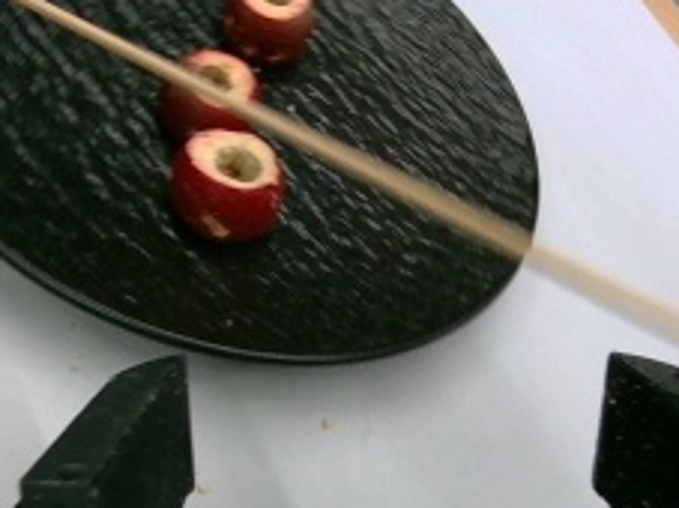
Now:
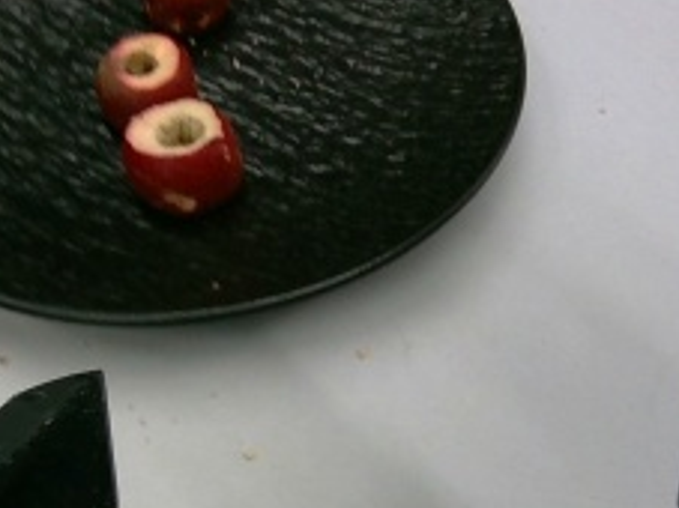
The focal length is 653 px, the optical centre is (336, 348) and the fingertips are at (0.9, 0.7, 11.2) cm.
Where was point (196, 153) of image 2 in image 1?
[248, 191]
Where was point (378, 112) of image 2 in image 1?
[403, 208]
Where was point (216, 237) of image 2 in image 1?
[234, 271]
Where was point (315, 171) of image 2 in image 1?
[336, 242]
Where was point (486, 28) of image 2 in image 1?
[512, 173]
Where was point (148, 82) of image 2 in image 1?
[215, 98]
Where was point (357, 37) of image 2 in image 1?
[401, 130]
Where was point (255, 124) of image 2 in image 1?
[293, 174]
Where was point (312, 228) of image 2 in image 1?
[323, 296]
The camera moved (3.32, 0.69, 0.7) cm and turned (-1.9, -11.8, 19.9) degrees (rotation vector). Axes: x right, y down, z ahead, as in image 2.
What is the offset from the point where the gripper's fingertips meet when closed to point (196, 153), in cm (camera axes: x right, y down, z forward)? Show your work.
In image 1: (248, 191)
Lens distortion: small
Without the rotation = (248, 191) rotated by (1.9, 11.8, -19.9) degrees = (329, 187)
Disparity in x = 329 − 196 = 133 px
Pixels from centre = 329 − 336 = -7 px
Depth = (focal length × move right − pixels from centre × move ahead) / disparity = (653 × 3.32 − (-7) × 0.7) / 133 = (2167.96 − (-4.9)) / 133 = 2172.86 / 133 = 16.3 cm
Right of the camera = (x − centre x) × depth / focal length = (196 − 336) × 16.3 / 653 = -3.5 cm
Down from the camera = (y − centre y) × depth / focal length = (153 − 348) × 16.3 / 653 = -4.9 cm
From the fingertips = (right, down, depth) − fingertips = (-3.5, -4.9, 16.3) − (0.9, 0.7, 11.2) = (-4.4, -5.6, 5.1) cm
Between the fingers? no
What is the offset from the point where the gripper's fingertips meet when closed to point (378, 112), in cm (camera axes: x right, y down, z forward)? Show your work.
In image 1: (403, 208)
Lens distortion: small
Without the rotation = (403, 208) rotated by (1.9, 11.8, -19.9) degrees = (483, 141)
Disparity in x = 483 − 378 = 105 px
Pixels from centre = 483 − 336 = 147 px
Depth = (focal length × move right − pixels from centre × move ahead) / disparity = (653 × 3.32 − 147 × 0.7) / 105 = (2167.96 − 102.9) / 105 = 2065.06 / 105 = 19.7 cm
Right of the camera = (x − centre x) × depth / focal length = (378 − 336) × 19.7 / 653 = 1.3 cm
Down from the camera = (y − centre y) × depth / focal length = (112 − 348) × 19.7 / 653 = -7.1 cm
From the fingertips = (right, down, depth) − fingertips = (1.3, -7.1, 19.7) − (0.9, 0.7, 11.2) = (0.4, -7.8, 8.5) cm
Between the fingers? no
